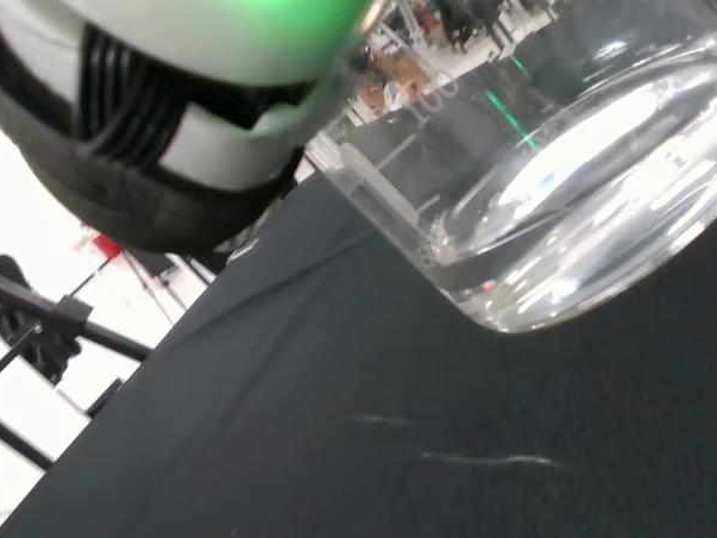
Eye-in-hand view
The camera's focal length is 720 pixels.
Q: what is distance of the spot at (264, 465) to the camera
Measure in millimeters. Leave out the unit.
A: 329
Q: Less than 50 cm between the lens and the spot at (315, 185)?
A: No.
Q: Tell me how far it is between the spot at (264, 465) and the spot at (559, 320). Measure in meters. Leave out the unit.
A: 0.15
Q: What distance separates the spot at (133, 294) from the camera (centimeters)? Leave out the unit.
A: 429
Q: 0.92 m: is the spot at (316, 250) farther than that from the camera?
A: No.
